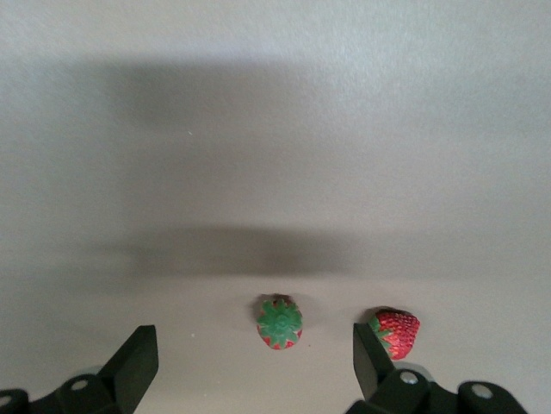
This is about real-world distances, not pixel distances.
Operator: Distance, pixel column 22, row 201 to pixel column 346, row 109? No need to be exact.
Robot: 202 millimetres
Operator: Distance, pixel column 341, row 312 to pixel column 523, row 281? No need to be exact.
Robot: 128 millimetres
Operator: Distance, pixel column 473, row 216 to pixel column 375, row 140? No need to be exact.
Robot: 83 millimetres
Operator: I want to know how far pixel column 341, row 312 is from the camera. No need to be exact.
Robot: 239 millimetres
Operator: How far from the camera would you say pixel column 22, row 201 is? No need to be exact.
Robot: 203 millimetres
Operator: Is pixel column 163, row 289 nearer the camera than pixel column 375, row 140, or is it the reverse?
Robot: Pixel column 375, row 140
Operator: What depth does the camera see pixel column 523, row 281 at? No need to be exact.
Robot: 229 millimetres
